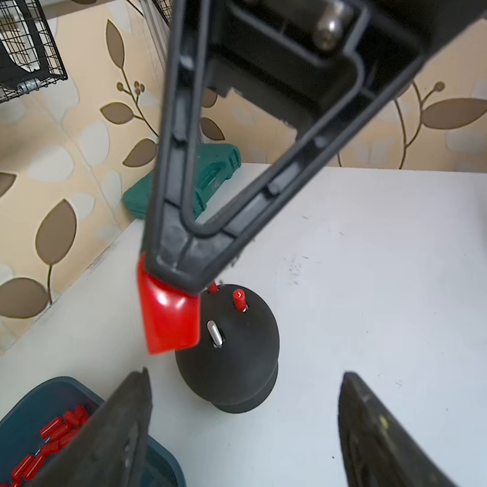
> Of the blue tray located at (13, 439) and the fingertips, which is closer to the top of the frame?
the fingertips
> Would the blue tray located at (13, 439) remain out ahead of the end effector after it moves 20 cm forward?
no
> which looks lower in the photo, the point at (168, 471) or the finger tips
the point at (168, 471)
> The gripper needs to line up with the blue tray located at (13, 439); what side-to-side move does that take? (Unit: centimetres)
left 26.1 cm
